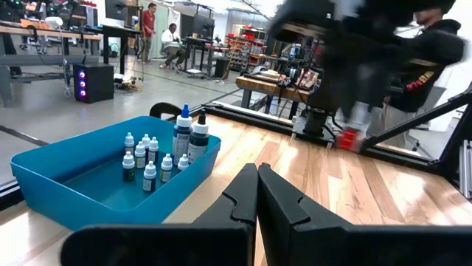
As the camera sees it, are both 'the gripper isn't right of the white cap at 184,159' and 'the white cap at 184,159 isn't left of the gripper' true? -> No
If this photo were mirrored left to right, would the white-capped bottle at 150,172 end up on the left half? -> No
